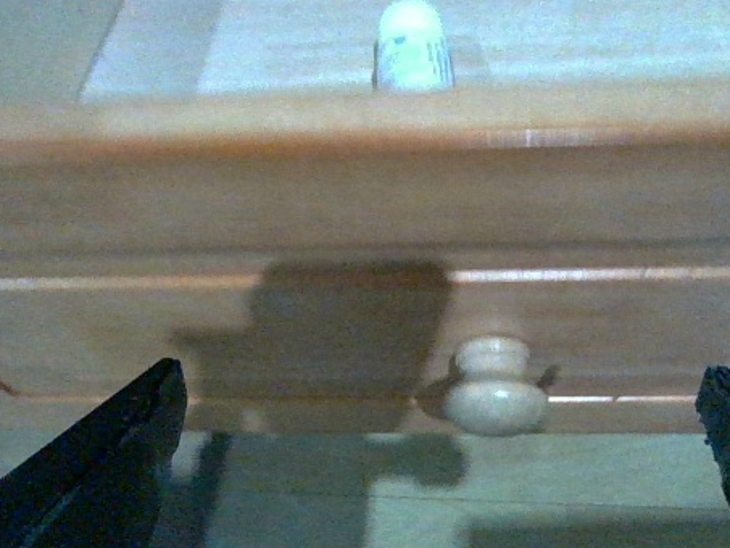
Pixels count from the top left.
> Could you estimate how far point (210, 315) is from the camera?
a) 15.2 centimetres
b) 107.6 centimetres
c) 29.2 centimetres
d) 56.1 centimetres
a
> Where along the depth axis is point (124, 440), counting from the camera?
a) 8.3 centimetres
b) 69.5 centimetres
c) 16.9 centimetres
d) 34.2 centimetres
a
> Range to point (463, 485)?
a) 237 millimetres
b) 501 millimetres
b
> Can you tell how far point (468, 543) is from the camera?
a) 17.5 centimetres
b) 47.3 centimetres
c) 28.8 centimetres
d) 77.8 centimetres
b
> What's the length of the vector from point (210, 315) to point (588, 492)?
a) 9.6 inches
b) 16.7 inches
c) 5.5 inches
b
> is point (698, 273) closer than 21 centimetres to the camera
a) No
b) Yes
b
